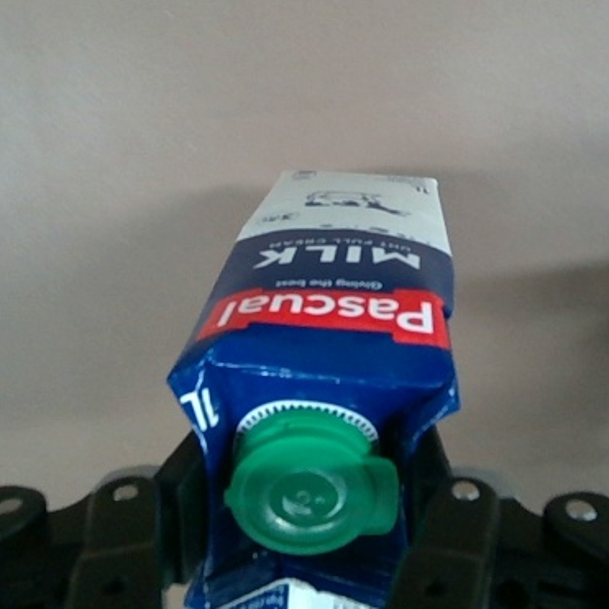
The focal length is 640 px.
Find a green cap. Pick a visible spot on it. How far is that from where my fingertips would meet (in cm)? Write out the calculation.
Where the fingertips would meet: at (316, 462), depth ≈ 16.4 cm
Green cap: at (309, 489), depth ≈ 12.7 cm
Forward = object depth - fingertip depth = 12.7 - 16.4 = -3.7 cm
Right of the fingertips ≈ 0.1 cm
Down from the fingertips ≈ -0.8 cm
Straight-line distance = √(forward² + right² + down²) = √((-3.7)² + 0.1² + (-0.8)²) = 3.8 cm
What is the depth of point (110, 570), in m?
0.087
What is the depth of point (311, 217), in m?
0.211
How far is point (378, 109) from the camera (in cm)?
39.4
